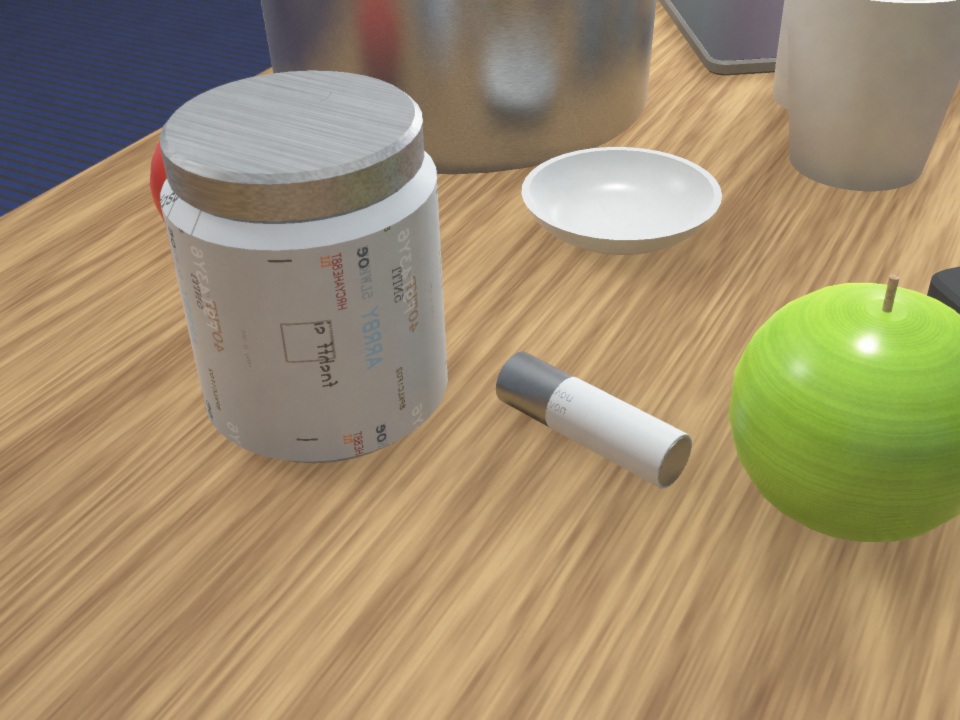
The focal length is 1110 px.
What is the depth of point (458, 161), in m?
0.506
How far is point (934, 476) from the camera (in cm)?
27.8
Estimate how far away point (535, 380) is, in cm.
35.4
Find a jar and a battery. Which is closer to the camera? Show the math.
Jar: at (308, 261), depth: about 30.0 cm
Battery: at (594, 419), depth: about 34.0 cm
Comparison: 30.0 < 34.0
Closer: jar
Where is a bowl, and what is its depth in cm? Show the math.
Pixel: (621, 199)
Endpoints: (524, 201), (720, 201)
Size in pixels = 720 - 524 = 196 px
Actual size: about 7.9 cm
Depth = focal length * actual size / size in pixels = 1110 * 7.9 / 196 = 44.7 cm
